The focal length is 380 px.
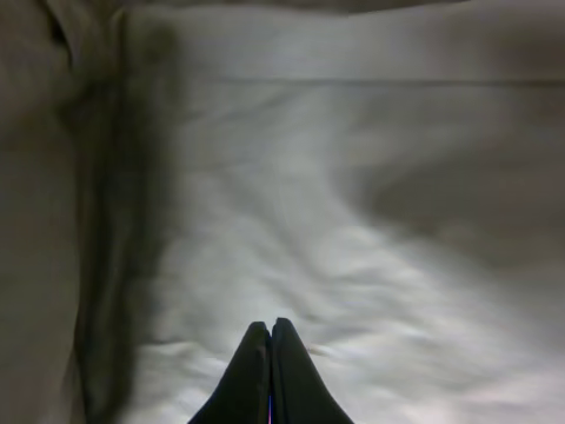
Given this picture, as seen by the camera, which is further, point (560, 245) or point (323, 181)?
point (323, 181)

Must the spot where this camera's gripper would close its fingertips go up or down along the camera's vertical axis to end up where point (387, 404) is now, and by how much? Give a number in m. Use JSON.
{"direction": "down", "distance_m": 0.037}

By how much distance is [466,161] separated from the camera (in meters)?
0.126

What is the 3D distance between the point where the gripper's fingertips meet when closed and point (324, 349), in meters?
0.066

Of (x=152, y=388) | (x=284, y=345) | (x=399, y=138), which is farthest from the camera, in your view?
(x=152, y=388)

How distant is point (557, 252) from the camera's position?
0.116 metres

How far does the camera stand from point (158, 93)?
0.587 feet

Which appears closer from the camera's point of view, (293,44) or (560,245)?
(560,245)

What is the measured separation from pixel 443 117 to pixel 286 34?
7.0cm

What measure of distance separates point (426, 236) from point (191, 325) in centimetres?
11.4

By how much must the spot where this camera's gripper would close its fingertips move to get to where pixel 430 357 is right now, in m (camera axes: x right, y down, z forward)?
(0.055, 0.017, 0.040)

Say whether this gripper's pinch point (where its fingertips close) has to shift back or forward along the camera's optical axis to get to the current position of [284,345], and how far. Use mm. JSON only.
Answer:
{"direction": "back", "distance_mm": 18}

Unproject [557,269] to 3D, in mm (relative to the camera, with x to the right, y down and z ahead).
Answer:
(82, 17, 116)

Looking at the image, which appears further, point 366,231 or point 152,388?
point 152,388

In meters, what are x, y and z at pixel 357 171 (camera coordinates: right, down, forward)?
(0.028, -0.015, 0.143)

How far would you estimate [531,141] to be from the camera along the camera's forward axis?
11.7 centimetres

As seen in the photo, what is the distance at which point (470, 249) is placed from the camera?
12.7cm

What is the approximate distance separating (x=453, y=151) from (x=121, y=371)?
166mm

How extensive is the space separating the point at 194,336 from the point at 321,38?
14.2cm

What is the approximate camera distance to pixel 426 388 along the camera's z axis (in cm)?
13.7

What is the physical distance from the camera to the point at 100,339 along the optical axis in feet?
0.553

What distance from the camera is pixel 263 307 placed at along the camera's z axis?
0.545ft

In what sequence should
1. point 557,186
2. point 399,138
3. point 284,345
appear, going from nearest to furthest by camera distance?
point 284,345
point 557,186
point 399,138

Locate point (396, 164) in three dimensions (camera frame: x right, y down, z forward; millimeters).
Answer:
(40, -17, 136)

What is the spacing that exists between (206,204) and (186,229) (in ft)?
0.055

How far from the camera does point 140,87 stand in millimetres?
179
